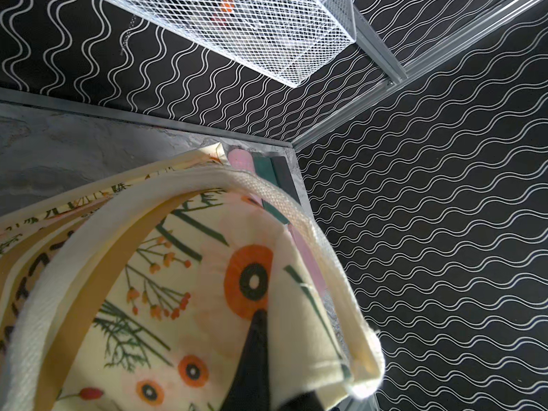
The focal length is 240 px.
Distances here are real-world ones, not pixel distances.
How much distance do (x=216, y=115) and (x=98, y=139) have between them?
10.93 inches

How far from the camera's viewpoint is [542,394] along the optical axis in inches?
20.90

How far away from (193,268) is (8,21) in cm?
43.9

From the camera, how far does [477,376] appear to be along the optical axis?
60.5 cm

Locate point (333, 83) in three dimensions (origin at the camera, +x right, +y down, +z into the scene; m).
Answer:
(0.166, -0.321, 0.642)

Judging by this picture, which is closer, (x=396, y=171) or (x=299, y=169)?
(x=396, y=171)

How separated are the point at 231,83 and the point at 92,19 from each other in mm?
261

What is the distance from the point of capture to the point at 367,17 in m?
0.460

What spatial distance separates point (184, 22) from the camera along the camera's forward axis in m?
0.226

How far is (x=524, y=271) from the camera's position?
533 millimetres

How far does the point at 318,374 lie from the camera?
2.62 inches

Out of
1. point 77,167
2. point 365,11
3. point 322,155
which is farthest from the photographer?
point 322,155

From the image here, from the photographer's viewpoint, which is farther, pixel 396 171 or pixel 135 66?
pixel 396 171

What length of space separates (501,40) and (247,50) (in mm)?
651

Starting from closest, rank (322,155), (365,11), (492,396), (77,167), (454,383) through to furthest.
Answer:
(77,167) → (365,11) → (492,396) → (454,383) → (322,155)

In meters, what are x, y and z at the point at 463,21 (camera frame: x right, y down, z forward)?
(0.458, -0.416, 0.545)

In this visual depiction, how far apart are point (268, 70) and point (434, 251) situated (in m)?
0.630

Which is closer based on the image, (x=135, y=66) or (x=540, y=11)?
(x=135, y=66)

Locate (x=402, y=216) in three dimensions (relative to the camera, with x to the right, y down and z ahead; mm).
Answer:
(381, 29, 701)

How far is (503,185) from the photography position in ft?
1.795

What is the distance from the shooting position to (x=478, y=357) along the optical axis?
60.0 cm

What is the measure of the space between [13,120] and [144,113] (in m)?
0.217

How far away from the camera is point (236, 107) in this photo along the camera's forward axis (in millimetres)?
614
